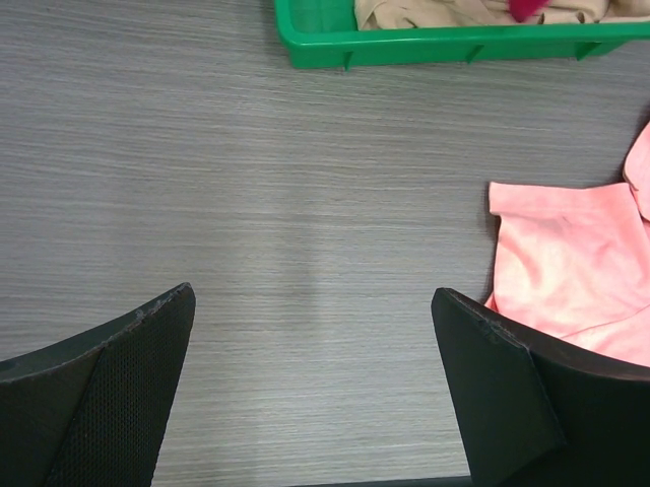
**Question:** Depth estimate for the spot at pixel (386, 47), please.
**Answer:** 32.5 cm

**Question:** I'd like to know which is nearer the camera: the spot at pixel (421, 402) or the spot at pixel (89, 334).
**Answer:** the spot at pixel (89, 334)

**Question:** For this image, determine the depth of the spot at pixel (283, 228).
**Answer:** 35.1 cm

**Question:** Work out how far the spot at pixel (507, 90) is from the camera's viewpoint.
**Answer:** 40.1 cm

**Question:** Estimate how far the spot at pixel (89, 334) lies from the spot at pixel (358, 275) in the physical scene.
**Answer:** 27.5 cm

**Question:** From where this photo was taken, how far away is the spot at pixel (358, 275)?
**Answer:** 35.7 cm

